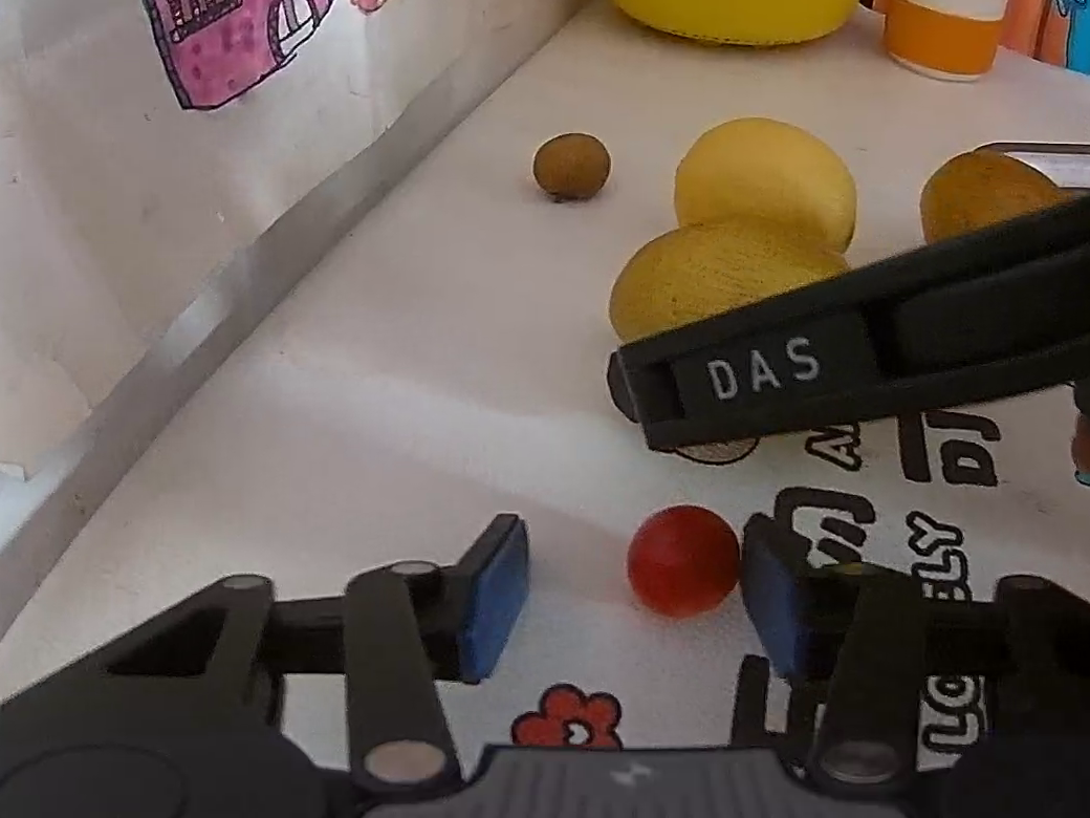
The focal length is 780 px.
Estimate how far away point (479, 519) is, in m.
0.176
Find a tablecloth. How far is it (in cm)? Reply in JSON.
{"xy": [416, 303], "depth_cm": 23.5}
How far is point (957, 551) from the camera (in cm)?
17.7
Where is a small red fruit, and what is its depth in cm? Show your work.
Pixel: (683, 559)
Edge pixels: (682, 504), (682, 619)
Size in the image = 619 − 504 = 115 px
True size ≈ 2.4 cm
Distance = focal length × true size ÷ size in the image = 780 × 2.4 ÷ 115 = 16.3 cm
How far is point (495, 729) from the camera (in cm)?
13.6
